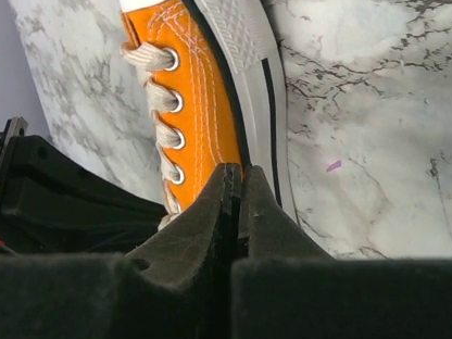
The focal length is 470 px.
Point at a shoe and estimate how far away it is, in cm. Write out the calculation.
Position in the image: (199, 50)
Endpoints: (138, 70), (274, 40)
Size in the image = √((274 - 138)² + (70 - 40)²) = 139 px
True size ≈ 5.7 cm
Depth = focal length · true size / size in the image = 470 · 5.7 / 139 = 19.3 cm
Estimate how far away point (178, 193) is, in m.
0.21
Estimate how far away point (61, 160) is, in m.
0.29
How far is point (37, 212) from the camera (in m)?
0.26
